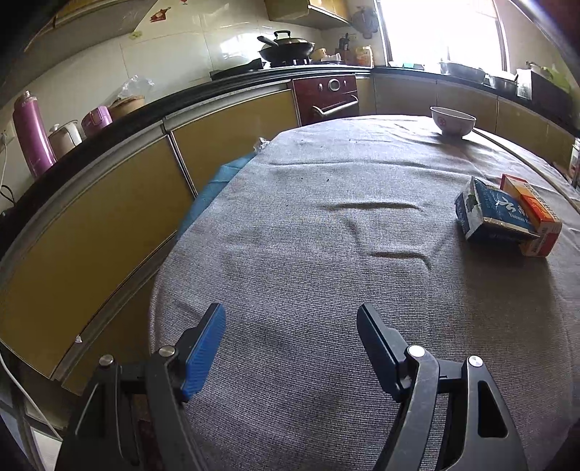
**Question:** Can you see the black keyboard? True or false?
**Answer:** false

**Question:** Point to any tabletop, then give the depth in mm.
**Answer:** x=290, y=224, 216 mm

